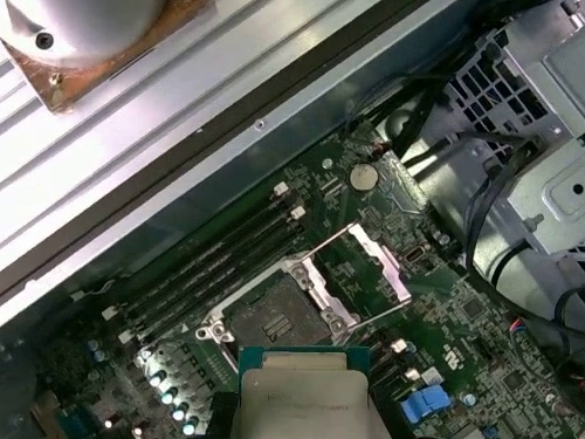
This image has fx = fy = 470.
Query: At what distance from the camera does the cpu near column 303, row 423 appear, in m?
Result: 0.150 m
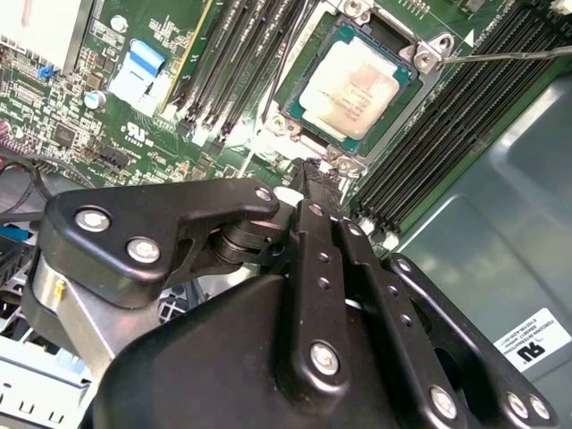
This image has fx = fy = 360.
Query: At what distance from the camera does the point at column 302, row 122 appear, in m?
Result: 0.202 m
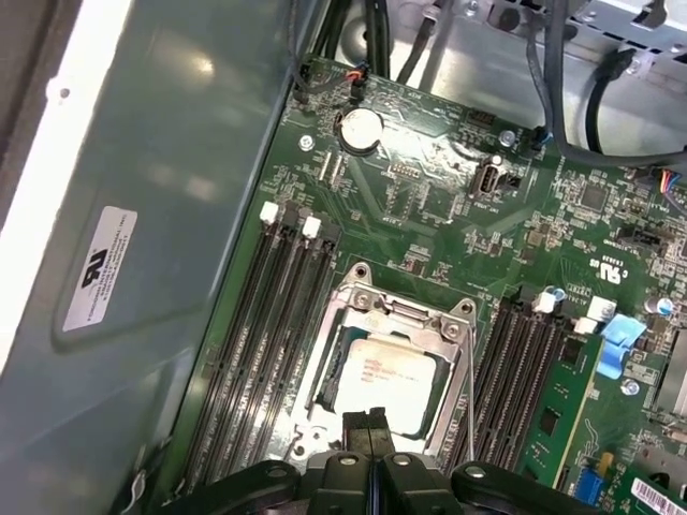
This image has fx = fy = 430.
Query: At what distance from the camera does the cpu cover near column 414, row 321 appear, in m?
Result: 0.206 m
